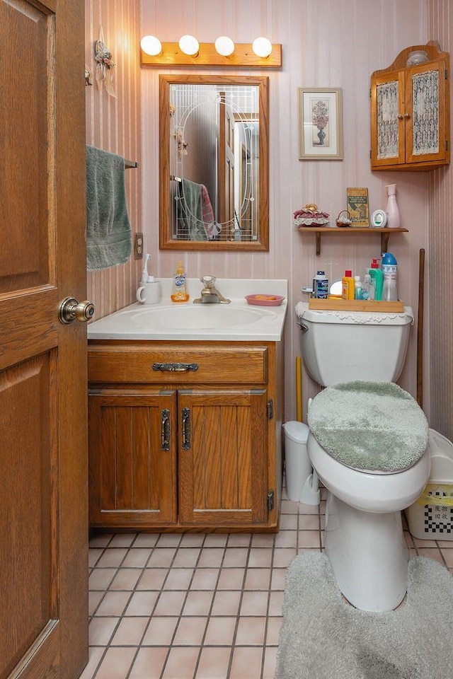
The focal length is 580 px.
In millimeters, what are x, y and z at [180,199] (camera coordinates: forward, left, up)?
(2625, 206, 634)

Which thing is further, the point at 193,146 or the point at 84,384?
the point at 193,146

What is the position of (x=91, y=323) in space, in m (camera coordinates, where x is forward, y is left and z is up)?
(2.02, 0.47, 0.06)

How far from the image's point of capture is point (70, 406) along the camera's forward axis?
126cm

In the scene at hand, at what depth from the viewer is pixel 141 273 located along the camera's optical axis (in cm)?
265

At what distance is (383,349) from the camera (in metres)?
2.20

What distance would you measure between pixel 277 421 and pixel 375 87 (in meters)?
1.49

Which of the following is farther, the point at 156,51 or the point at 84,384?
the point at 156,51

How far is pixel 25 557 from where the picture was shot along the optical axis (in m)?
1.09

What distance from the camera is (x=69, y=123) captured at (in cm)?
121

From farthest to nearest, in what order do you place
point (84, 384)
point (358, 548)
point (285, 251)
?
1. point (285, 251)
2. point (358, 548)
3. point (84, 384)

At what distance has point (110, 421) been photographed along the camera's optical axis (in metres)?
1.90

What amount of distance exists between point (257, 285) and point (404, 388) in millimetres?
827

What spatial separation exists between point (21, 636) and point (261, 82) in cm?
229

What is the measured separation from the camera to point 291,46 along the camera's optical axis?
2.54 m

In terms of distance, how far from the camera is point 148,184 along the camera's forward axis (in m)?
2.64

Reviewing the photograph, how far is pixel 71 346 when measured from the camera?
4.14ft

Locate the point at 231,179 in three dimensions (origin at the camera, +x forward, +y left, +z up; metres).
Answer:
(2.58, -0.02, 0.71)

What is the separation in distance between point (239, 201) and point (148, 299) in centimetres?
61

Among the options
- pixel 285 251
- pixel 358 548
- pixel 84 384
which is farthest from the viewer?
pixel 285 251

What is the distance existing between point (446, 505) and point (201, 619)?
36.9 inches

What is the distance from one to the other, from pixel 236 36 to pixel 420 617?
7.71 feet

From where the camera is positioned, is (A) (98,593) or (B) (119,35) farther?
(B) (119,35)
